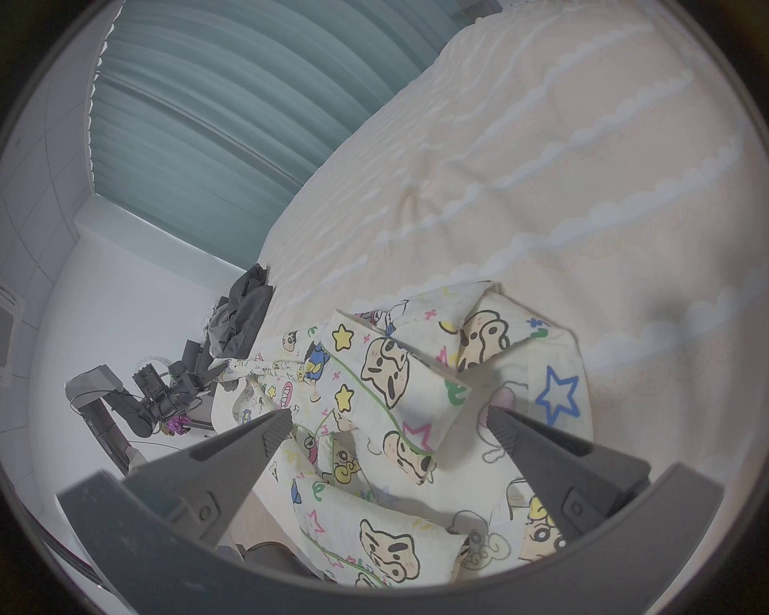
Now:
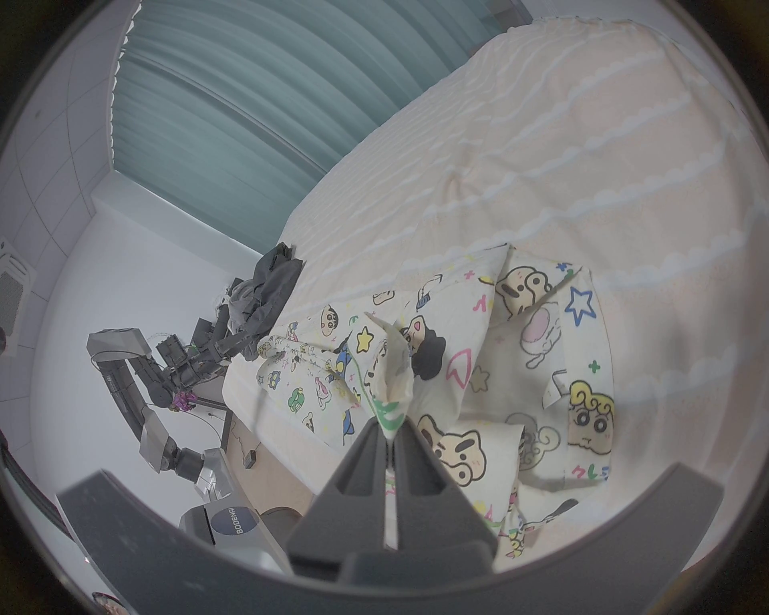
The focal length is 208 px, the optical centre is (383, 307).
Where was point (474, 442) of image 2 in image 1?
[407, 547]
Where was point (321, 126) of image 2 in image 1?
[295, 139]
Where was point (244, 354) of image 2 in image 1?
[223, 384]
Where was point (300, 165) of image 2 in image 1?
[277, 180]
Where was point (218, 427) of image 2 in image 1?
hidden
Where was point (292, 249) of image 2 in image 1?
[267, 270]
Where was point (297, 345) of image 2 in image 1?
[265, 384]
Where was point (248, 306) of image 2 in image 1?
[224, 335]
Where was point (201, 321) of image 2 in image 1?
[189, 342]
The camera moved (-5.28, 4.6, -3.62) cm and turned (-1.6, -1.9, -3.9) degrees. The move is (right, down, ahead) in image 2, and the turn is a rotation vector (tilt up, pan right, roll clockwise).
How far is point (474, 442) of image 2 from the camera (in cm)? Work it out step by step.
Match in image 1: (407, 547)
Lens distortion: too large to triangulate
Estimated depth ≈ 11.6 cm
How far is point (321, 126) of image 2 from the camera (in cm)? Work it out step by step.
Match in image 1: (295, 139)
Lens distortion: too large to triangulate
Estimated depth ≈ 115.0 cm
